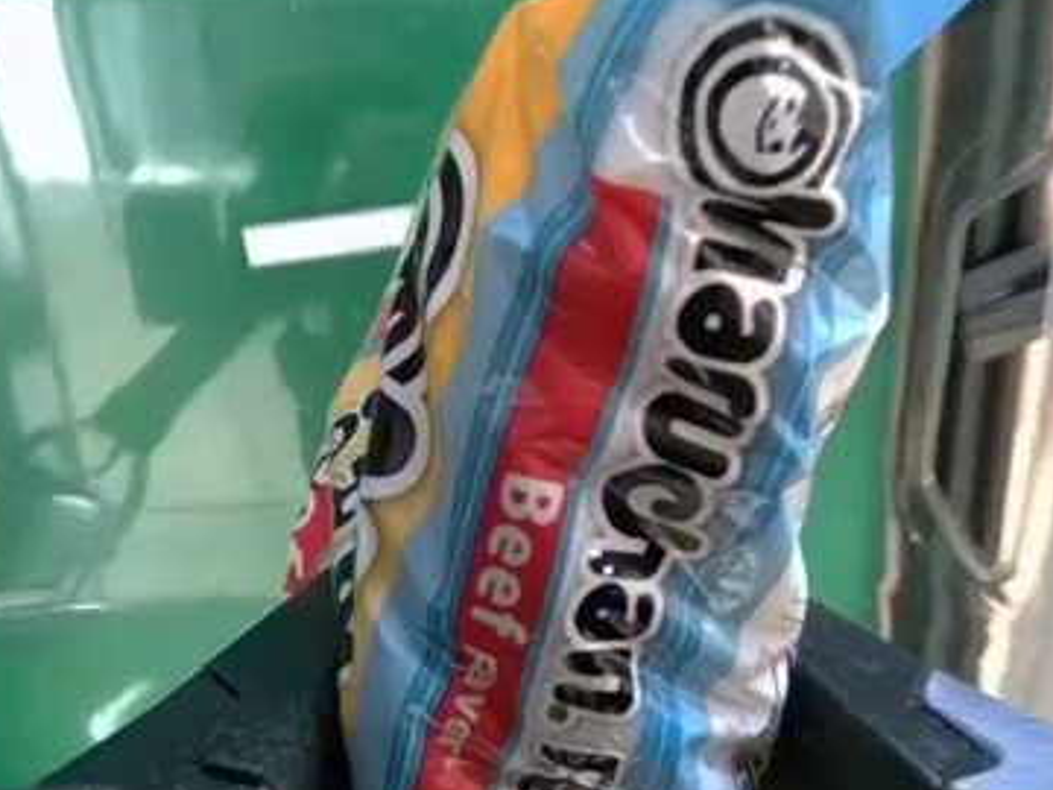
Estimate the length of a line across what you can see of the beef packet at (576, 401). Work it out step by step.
Actual span ≈ 3.9 cm
Endpoints: (374, 334), (812, 479)
Apparent span = √((812 - 374)² + (479 - 334)²) = 461 px
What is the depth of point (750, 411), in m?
0.068
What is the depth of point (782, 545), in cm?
7.1
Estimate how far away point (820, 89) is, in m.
0.064
